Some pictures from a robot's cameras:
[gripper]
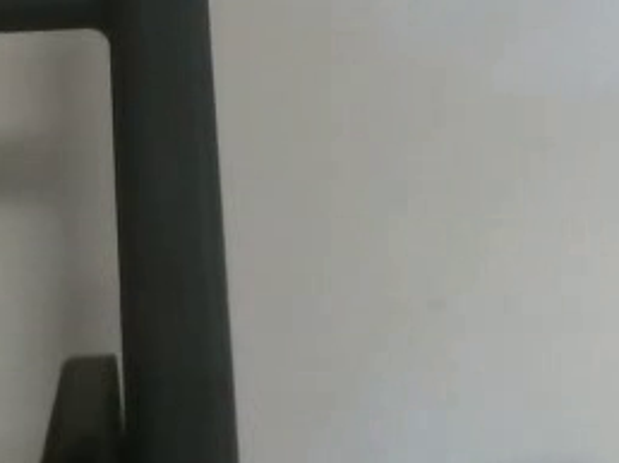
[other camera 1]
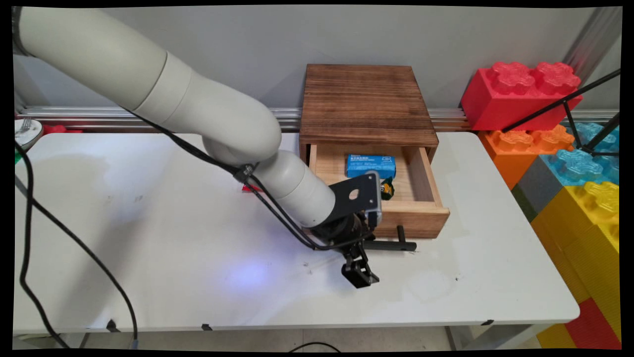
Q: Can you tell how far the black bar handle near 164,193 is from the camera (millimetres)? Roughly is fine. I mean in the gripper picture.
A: 190mm
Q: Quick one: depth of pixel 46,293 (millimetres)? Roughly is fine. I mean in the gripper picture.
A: 265mm
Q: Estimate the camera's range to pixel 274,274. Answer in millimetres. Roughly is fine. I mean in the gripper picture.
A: 267mm
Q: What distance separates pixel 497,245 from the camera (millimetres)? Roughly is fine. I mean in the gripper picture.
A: 270mm
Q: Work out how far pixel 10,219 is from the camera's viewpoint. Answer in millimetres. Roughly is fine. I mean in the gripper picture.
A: 268mm
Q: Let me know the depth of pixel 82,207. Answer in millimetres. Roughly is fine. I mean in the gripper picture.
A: 269mm
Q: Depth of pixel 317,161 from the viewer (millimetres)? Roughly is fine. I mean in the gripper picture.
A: 273mm
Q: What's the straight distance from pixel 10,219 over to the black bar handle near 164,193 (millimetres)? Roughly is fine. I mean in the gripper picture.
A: 86mm
